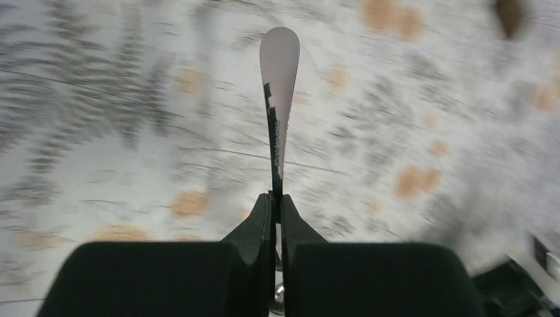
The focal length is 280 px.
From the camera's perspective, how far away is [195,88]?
0.17 metres

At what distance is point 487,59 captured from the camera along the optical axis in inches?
12.19

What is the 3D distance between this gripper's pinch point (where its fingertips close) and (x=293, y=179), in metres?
0.08

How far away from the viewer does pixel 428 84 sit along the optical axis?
27.4 centimetres

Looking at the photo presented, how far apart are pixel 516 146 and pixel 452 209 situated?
0.15m

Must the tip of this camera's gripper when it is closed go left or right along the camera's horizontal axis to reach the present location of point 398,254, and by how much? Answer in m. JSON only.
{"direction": "right", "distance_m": 0.016}

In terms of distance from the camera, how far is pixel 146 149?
0.17 metres

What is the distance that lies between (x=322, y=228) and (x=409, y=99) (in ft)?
0.48

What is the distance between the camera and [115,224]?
17.0cm

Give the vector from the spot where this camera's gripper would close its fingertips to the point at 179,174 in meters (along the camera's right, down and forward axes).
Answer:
(-0.063, -0.010, 0.031)

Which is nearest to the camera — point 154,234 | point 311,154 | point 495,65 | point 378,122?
point 154,234

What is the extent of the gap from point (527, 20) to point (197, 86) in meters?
0.39

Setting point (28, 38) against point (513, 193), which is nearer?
point (28, 38)

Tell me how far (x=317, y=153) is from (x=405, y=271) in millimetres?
200

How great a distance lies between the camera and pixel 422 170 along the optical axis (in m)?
0.31

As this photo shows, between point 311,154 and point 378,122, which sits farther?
point 378,122

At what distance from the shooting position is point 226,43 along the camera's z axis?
0.560ft

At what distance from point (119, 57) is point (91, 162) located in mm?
59

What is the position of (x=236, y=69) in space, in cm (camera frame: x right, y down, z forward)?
(-2.8, -5.8, 17.8)

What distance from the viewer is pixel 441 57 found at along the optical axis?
0.889 feet

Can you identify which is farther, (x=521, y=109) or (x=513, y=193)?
(x=513, y=193)

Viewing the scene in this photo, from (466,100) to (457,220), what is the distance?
170mm

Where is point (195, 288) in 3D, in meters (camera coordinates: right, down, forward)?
(-0.009, 0.014, 0.031)

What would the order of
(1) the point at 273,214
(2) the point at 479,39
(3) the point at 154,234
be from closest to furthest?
1. (1) the point at 273,214
2. (3) the point at 154,234
3. (2) the point at 479,39

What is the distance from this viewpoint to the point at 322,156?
9.23 inches

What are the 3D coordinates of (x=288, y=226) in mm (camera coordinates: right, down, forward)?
(3, 22, 97)

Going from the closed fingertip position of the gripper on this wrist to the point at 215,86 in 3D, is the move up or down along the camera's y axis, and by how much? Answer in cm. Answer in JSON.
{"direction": "up", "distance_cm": 6.5}
